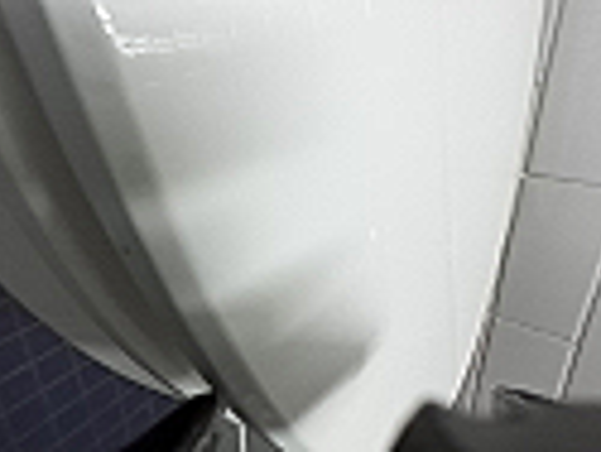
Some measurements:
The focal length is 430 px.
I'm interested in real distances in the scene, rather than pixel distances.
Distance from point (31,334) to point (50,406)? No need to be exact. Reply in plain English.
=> Close to 13 cm.
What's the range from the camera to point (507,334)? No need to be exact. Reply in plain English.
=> Its depth is about 50 cm.
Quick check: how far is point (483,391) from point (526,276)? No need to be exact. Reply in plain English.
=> About 17 cm, straight-line.
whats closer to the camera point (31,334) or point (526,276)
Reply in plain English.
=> Closer: point (526,276)
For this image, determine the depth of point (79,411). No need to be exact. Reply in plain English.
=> That's 66 cm.
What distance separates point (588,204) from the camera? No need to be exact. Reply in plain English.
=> It's 41 cm away.
